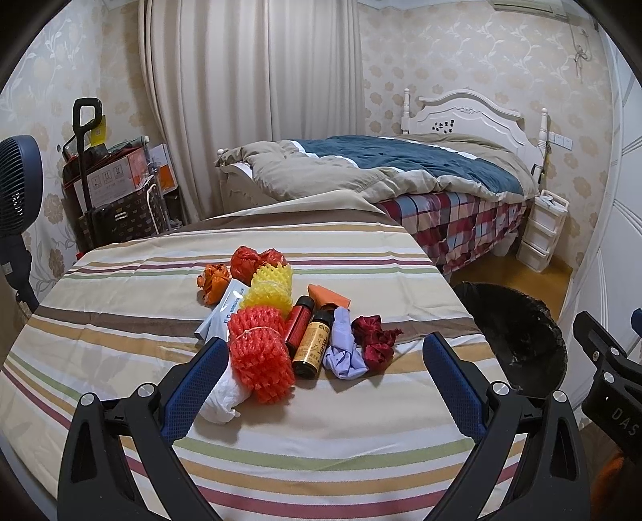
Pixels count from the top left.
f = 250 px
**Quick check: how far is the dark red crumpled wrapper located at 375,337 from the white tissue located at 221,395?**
14.5 cm.

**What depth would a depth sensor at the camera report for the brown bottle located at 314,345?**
21.1 cm.

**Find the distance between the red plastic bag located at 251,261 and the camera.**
29.9 cm.

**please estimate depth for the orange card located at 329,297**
26.3 cm.

